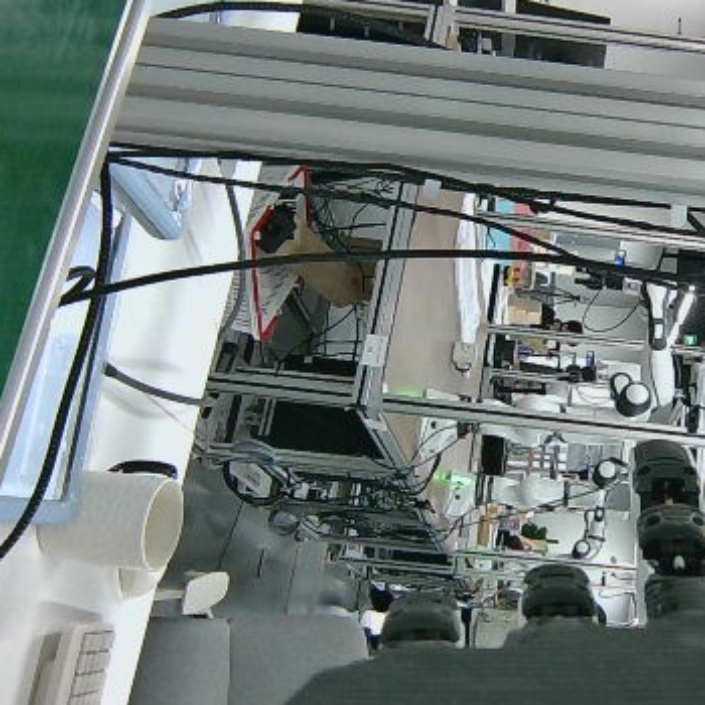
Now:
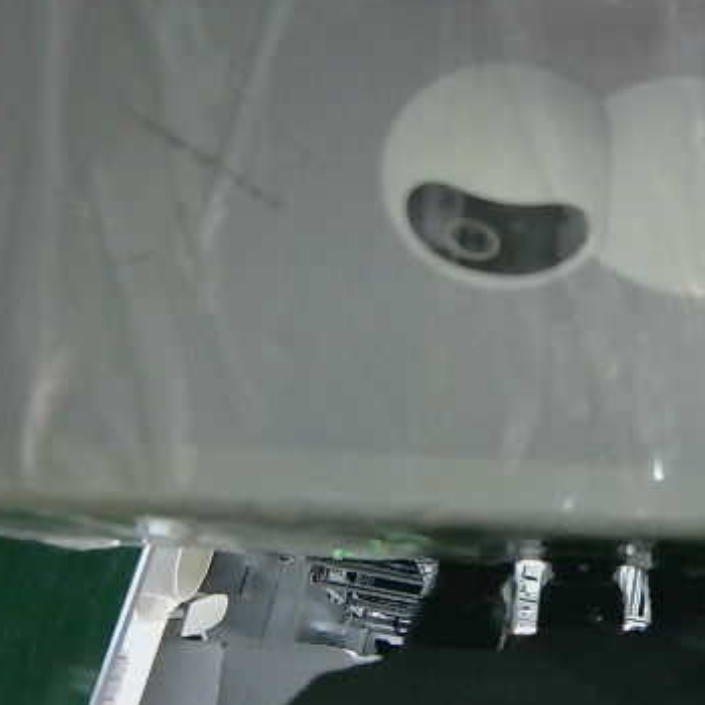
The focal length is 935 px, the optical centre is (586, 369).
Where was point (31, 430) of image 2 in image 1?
out of view
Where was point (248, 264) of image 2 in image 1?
out of view
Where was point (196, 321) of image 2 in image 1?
out of view
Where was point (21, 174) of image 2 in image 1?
out of view
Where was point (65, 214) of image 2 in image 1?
out of view
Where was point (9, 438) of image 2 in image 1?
out of view
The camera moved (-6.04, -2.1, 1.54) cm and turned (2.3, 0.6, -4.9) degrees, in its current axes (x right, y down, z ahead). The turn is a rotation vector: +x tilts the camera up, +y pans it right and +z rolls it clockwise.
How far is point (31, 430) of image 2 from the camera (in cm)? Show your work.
Match in image 1: out of view, so can't triangulate
Depth by eye ≈ 13.0 cm
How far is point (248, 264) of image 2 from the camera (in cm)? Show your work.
Match in image 1: out of view, so can't triangulate
Depth by eye ≈ 13.5 cm
